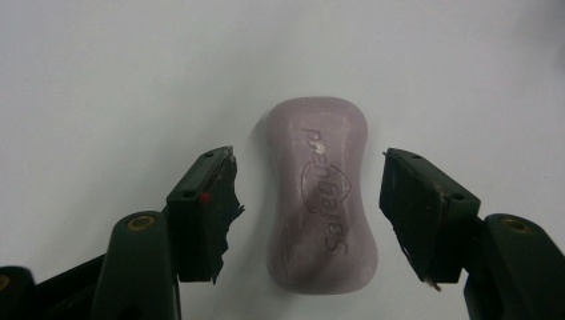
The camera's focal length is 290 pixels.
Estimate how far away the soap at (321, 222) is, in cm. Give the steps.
True size ≈ 9.1 cm
Endpoints: (320, 97), (322, 293)
Apparent size = √((322 - 320)² + (293 - 97)²) = 196 px
Distance = focal length × true size / apparent size = 290 × 9.1 / 196 = 13.5 cm
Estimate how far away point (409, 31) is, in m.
0.176
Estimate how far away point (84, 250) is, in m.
0.156
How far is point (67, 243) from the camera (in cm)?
15.7
